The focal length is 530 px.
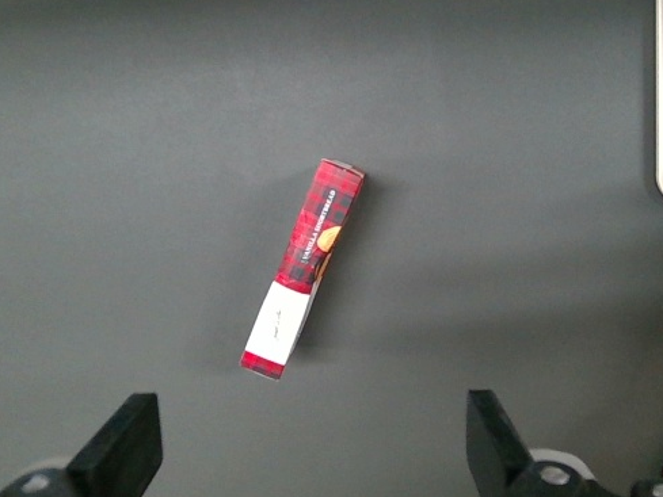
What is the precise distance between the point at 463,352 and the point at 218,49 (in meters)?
0.41

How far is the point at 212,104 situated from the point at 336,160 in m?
0.14

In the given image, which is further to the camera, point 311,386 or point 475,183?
point 311,386

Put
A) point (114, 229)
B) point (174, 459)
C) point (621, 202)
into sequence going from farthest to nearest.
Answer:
point (174, 459) → point (114, 229) → point (621, 202)

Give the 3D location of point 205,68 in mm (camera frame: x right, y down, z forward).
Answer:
(-130, -186, 538)

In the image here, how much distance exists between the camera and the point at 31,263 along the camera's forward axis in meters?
0.58

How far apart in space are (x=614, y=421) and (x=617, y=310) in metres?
0.13

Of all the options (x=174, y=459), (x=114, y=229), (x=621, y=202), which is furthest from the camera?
(x=174, y=459)

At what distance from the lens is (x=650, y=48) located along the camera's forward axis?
508 mm

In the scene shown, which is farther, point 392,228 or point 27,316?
point 27,316

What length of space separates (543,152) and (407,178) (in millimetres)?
141

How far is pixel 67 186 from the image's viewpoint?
56.6 centimetres

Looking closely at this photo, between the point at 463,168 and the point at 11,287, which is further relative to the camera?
the point at 11,287

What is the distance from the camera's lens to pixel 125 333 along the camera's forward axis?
590mm

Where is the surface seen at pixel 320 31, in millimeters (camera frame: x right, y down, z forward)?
(-11, -220, 524)

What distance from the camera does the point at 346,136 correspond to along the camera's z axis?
539 millimetres

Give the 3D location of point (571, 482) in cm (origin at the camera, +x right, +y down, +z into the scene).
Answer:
(4.4, 4.3, 9.6)

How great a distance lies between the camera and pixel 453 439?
60.4 centimetres

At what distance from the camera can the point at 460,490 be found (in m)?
0.61

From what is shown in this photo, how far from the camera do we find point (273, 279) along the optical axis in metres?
0.55

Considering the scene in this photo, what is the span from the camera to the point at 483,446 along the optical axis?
12.2cm

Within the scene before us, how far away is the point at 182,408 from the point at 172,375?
3.9cm

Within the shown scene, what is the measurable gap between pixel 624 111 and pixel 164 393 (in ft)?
1.92
